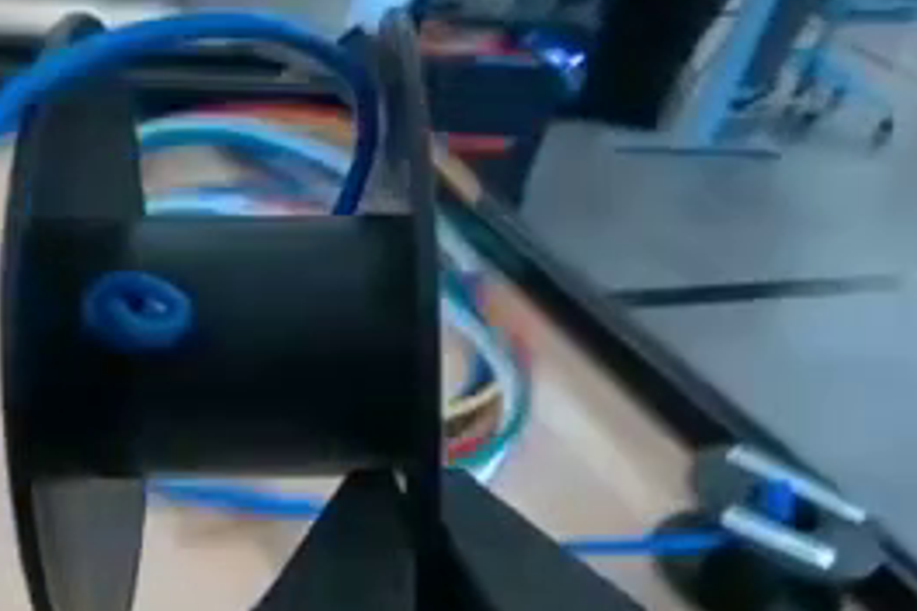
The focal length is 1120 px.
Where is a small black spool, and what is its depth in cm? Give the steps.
Location: (769, 595)
Edges: (676, 515), (842, 595)
Apparent size = sqrt((842 - 676)^2 + (595 - 515)^2) = 184 px
Physical size ≈ 6.4 cm
Depth = focal length * physical size / apparent size = 1120 * 6.4 / 184 = 39.0 cm
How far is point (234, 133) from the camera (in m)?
0.593
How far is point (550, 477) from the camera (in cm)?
42.2
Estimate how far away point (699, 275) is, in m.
2.537
